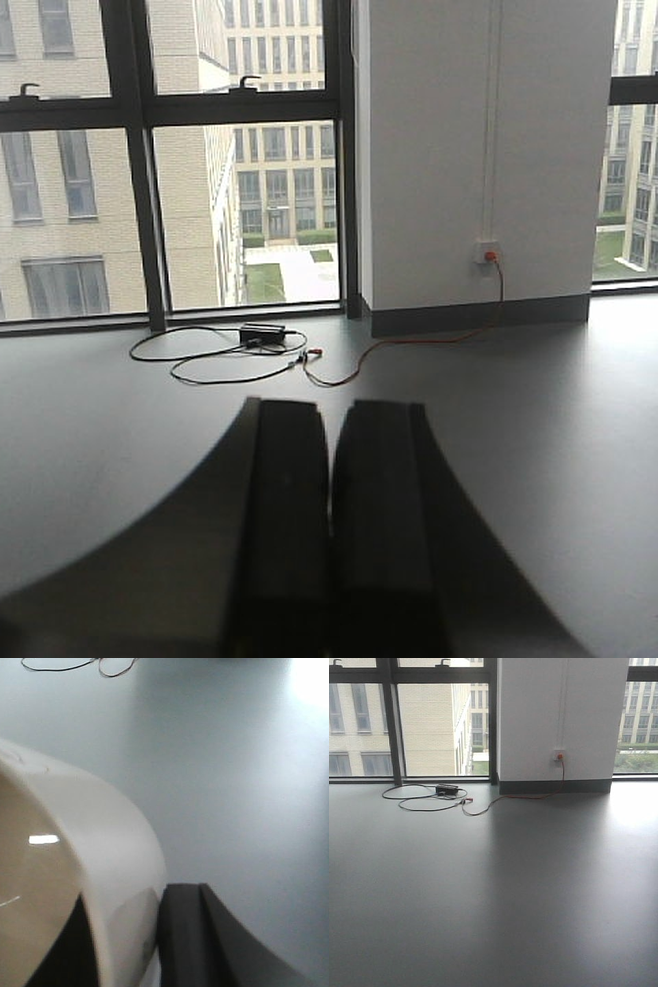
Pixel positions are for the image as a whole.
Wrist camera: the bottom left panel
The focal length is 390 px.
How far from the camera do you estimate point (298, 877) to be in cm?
129.1

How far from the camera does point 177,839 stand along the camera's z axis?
140.5 centimetres

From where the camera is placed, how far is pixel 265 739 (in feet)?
5.751

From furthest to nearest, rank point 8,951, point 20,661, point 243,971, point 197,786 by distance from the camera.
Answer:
point 20,661 → point 197,786 → point 8,951 → point 243,971

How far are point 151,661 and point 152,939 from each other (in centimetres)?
236.8

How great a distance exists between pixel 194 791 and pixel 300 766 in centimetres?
44.0

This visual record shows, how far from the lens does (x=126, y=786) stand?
159.3 centimetres

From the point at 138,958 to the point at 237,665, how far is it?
230.7cm

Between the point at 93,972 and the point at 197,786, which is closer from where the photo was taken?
the point at 93,972

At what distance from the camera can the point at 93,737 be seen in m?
1.823

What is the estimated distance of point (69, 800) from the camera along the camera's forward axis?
0.091m

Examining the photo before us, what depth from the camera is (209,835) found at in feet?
4.646

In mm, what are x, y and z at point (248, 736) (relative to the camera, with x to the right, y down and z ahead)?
(369, -382, 1775)

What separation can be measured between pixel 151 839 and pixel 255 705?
6.347 feet

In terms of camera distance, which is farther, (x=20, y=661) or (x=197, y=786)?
(x=20, y=661)

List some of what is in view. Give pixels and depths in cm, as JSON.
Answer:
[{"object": "white bin", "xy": [10, 867], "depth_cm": 16.0}]

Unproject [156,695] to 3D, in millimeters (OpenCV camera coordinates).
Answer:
(-41, -659, 2034)

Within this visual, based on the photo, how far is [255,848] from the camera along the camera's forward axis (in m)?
1.372
